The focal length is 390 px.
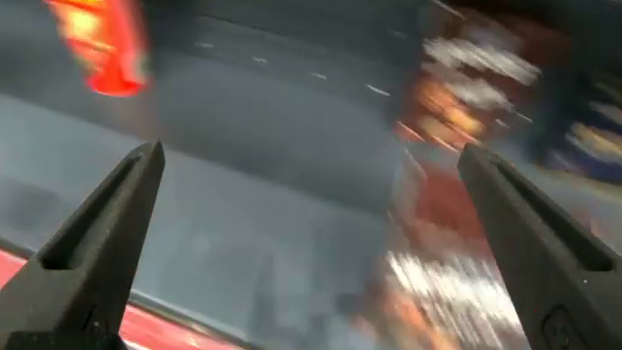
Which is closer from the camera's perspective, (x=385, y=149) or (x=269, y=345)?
(x=269, y=345)

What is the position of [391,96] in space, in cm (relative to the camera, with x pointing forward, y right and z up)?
(43.5, 8.9, 8.9)

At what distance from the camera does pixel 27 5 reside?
0.494 m

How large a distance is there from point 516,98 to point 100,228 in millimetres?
346

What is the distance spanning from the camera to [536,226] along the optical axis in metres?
0.091

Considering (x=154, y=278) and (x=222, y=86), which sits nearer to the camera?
(x=154, y=278)

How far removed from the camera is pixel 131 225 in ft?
0.306

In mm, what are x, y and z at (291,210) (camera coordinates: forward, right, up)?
(350, -18, -32)

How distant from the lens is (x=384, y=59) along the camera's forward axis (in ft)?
1.319

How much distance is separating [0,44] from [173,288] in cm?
40.2

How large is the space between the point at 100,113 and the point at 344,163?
26.5cm

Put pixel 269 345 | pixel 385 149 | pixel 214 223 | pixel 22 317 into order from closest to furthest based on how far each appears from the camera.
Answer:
pixel 22 317
pixel 269 345
pixel 214 223
pixel 385 149

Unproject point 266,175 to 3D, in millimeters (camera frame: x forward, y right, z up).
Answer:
(371, -43, 0)

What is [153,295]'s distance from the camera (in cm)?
29.2

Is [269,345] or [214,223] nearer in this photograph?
[269,345]

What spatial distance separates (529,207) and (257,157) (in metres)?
0.306

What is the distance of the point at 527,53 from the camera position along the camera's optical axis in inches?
12.01

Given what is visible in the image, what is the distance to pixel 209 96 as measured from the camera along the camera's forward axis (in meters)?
0.429

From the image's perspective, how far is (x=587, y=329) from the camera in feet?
0.243

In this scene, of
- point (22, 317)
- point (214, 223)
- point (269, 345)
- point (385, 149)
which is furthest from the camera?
point (385, 149)

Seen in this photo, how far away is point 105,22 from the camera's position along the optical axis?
1.141ft

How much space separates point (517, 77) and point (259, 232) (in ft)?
0.821

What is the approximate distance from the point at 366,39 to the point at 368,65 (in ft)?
0.099
